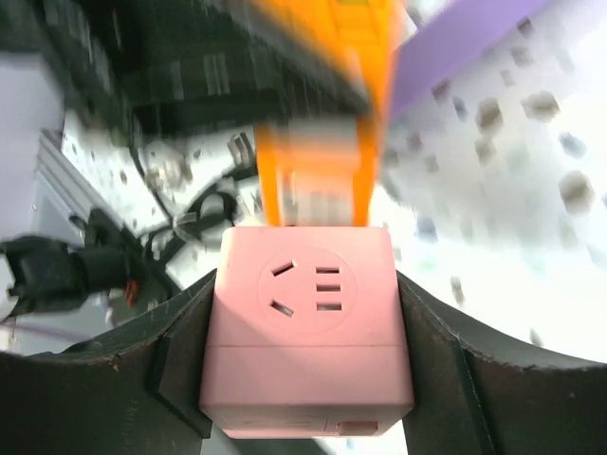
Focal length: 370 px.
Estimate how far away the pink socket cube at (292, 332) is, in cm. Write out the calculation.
True size ≈ 5.7 cm
Edge pixels: (209, 332), (404, 332)
Size in pixels = 404 − 209 = 195 px
Depth = focal length × true size / size in pixels = 370 × 5.7 / 195 = 10.8 cm
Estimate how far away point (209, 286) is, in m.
0.12
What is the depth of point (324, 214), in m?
0.16
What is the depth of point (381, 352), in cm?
10.6
